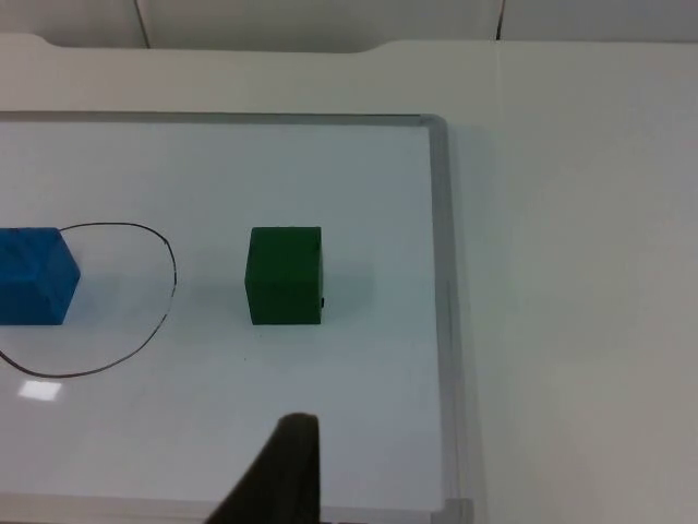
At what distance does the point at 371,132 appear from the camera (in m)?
0.617

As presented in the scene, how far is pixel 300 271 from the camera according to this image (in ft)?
1.445

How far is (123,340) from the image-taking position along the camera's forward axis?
470 mm

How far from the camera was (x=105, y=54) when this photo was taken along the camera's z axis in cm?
72.9

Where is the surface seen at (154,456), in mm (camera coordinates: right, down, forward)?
(-119, 108, 411)

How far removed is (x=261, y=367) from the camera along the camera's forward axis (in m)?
0.451

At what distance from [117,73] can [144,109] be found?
0.078 metres

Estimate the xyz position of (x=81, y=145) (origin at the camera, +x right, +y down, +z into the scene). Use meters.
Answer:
(-0.246, -0.125, 0.619)

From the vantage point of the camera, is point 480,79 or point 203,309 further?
point 480,79

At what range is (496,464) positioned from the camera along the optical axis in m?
0.404

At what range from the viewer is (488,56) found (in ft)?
2.307

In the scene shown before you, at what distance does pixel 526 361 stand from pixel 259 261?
0.193 metres

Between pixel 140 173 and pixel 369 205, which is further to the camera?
pixel 140 173

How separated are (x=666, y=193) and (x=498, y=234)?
5.90 inches

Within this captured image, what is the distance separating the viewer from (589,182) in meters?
0.568

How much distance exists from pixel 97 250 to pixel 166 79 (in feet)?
0.816

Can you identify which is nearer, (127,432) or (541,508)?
(541,508)

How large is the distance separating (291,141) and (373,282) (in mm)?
187

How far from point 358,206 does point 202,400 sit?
210 millimetres

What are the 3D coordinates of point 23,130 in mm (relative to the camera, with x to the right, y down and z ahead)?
(-308, -143, 637)

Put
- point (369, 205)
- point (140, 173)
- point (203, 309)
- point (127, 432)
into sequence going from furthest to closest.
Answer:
point (140, 173) → point (369, 205) → point (203, 309) → point (127, 432)

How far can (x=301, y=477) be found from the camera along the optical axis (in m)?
0.092

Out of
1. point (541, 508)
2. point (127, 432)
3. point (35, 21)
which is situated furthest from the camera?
point (35, 21)
